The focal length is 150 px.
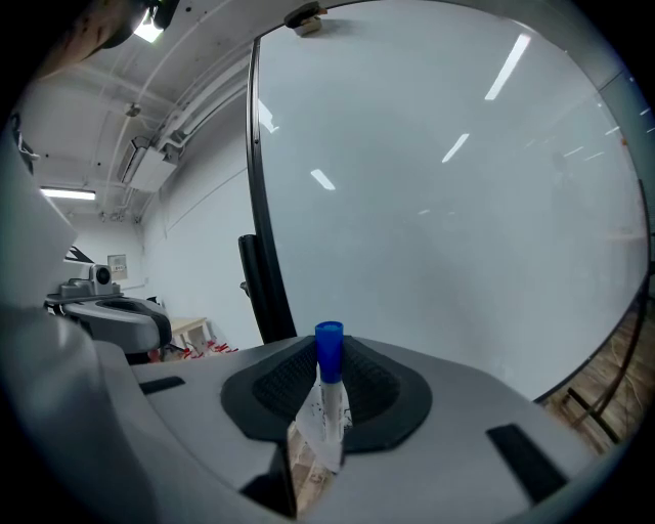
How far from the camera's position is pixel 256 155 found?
150 mm

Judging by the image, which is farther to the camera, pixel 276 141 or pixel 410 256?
pixel 276 141

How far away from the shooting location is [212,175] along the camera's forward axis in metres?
1.44

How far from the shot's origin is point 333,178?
0.13 metres

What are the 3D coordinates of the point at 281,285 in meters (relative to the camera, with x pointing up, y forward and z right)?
(-0.025, 0.151, -0.048)

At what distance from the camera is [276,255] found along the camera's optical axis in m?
0.15

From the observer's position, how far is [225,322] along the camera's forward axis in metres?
1.49

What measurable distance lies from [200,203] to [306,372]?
7.488ft

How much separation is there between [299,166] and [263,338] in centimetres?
18.4

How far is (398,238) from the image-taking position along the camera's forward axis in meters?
0.12

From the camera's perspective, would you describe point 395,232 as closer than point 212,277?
Yes

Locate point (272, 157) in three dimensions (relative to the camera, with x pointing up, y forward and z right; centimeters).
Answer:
(11.2, 14.4, -6.2)

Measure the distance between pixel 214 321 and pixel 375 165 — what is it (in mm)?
2215

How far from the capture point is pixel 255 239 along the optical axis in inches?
5.99

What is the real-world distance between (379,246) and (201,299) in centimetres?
230.6

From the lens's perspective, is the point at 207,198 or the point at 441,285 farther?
the point at 207,198

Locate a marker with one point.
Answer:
[329, 398]

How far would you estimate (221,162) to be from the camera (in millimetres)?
1384
